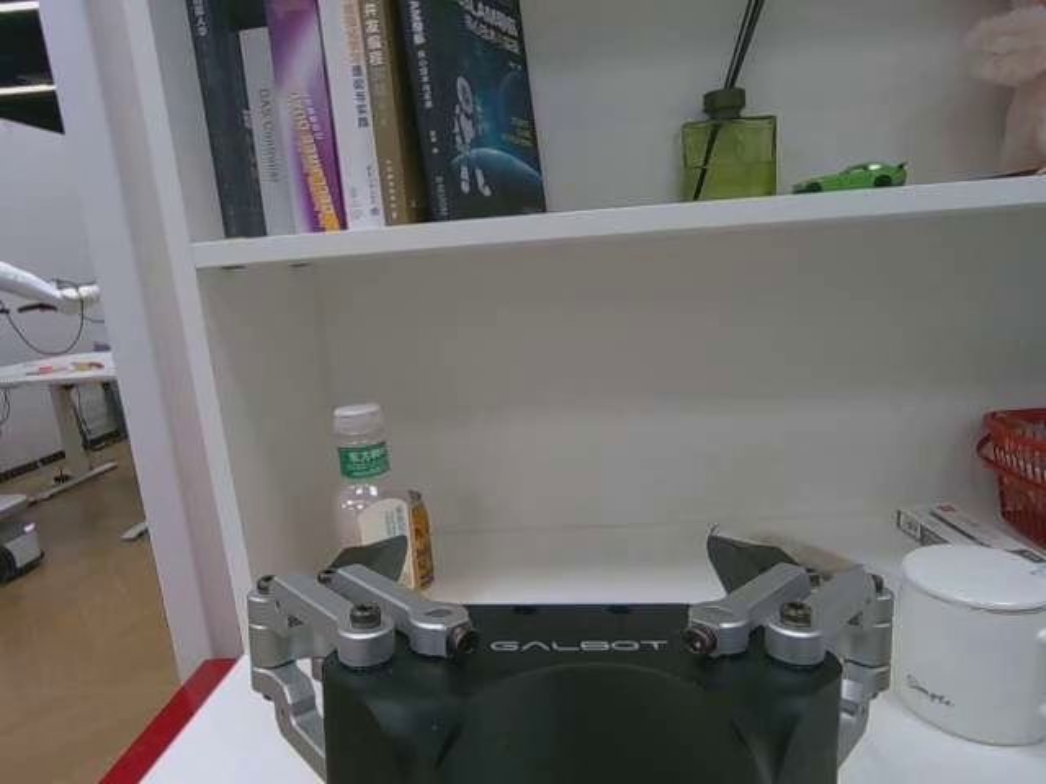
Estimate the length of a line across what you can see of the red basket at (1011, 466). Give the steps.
True size ~ 12.2 cm
Endpoints: (1011, 410), (1011, 523)
Apparent size = 523 - 410 = 113 px
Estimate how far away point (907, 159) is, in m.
0.628
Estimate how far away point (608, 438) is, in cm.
73.8
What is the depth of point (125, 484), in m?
3.501
